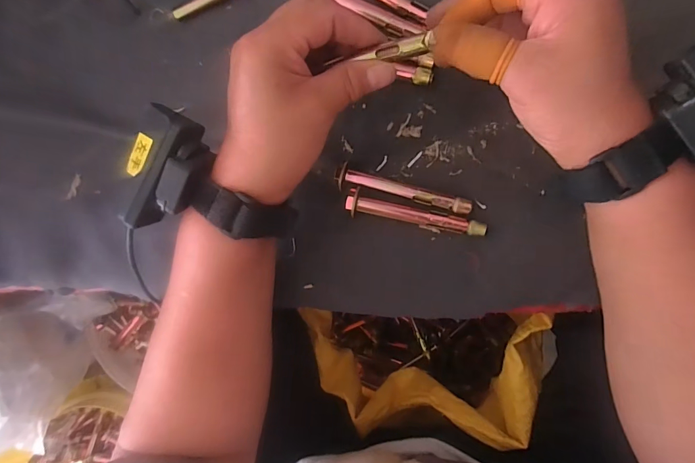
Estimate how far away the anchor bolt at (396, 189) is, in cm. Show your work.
Edge pixels: (336, 174), (472, 204)
Real size ≈ 10.5 cm
Apparent size = sqrt((472 - 336)^2 + (204 - 174)^2) = 139 px
Focal length ≈ 380 px
Distance from the camera = focal length * real size / apparent size = 380 * 10.5 / 139 = 28.7 cm
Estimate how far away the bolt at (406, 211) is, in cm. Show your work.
Edge pixels: (346, 197), (485, 235)
Real size ≈ 10.8 cm
Apparent size = sqrt((485 - 346)^2 + (235 - 197)^2) = 144 px
Distance from the camera = focal length * real size / apparent size = 380 * 10.8 / 144 = 28.5 cm
